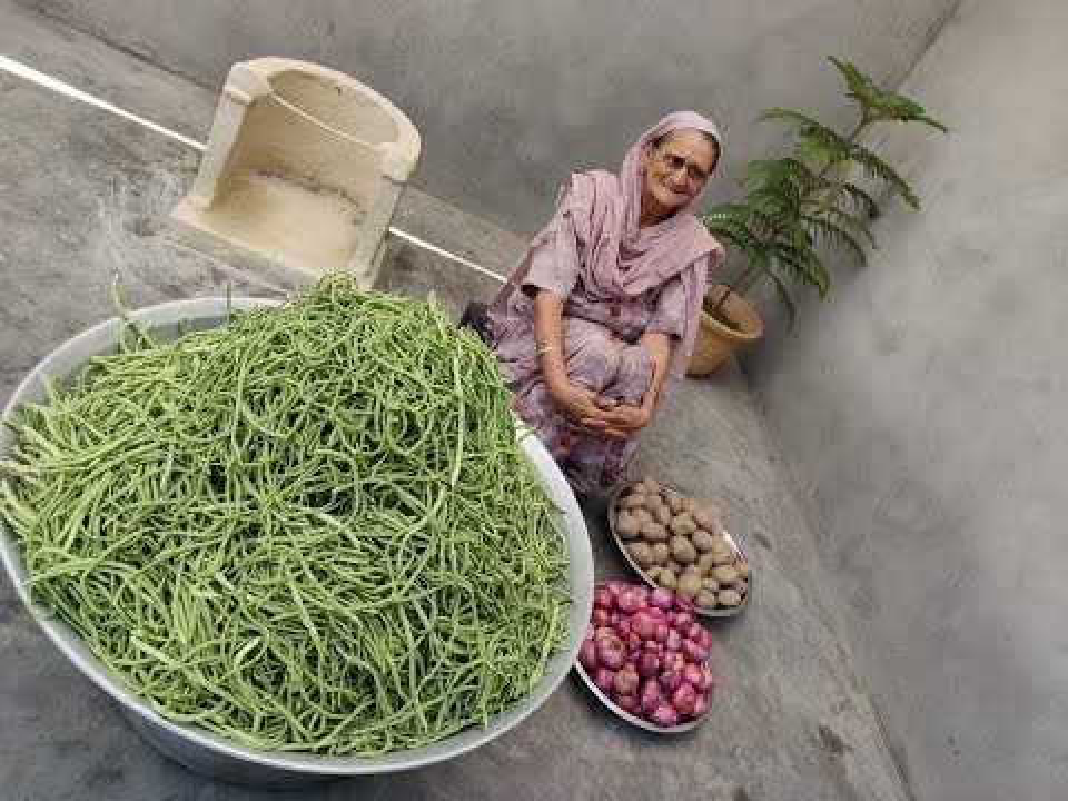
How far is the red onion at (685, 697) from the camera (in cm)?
240.6
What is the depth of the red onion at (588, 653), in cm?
245.1
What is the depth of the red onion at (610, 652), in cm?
244.5
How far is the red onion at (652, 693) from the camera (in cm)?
240.0
